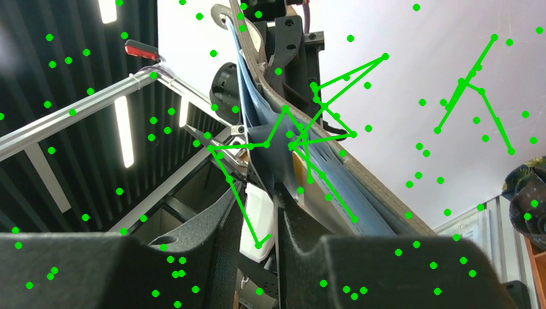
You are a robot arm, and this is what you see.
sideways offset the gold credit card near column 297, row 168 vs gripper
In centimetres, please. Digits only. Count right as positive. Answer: +1.9
